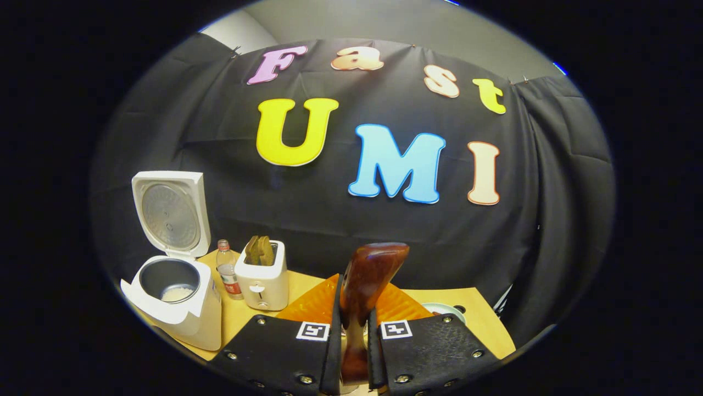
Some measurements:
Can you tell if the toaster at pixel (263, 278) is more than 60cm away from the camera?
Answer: no
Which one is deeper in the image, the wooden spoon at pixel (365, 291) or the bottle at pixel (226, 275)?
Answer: bottle
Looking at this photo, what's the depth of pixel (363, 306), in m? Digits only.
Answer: 0.080
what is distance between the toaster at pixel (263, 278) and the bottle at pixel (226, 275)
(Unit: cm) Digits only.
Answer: 13.6
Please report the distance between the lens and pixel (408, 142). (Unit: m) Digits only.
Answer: 0.601
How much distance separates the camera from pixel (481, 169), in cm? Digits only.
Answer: 59.2
